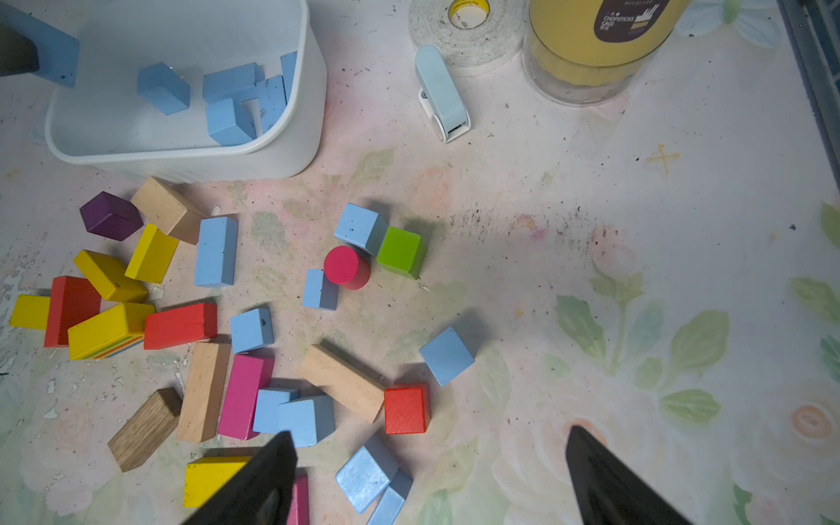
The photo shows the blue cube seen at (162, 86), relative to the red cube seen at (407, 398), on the left.
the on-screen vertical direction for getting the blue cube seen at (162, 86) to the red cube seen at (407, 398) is down
